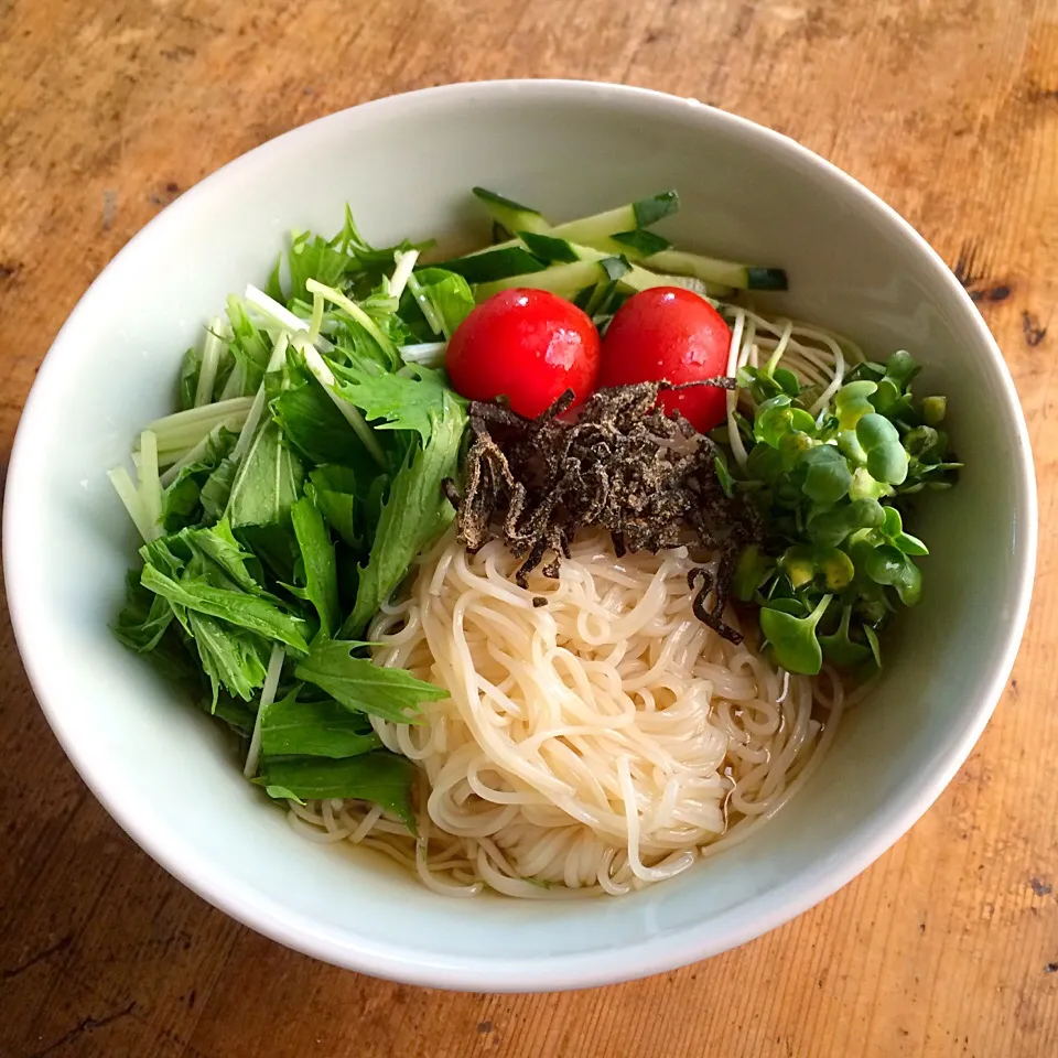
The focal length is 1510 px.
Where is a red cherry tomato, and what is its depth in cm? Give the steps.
Pixel: (525, 351)
Endpoints: (446, 354), (598, 347)
Span in pixels = √((598 − 446)² + (354 − 347)²) = 152 px
Actual span ≈ 2.8 cm
Depth = focal length × actual span ÷ span in pixels = 1510 × 2.8 ÷ 152 = 27.8 cm
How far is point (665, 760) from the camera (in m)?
0.264
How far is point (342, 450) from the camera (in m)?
0.276
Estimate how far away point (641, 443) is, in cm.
26.3
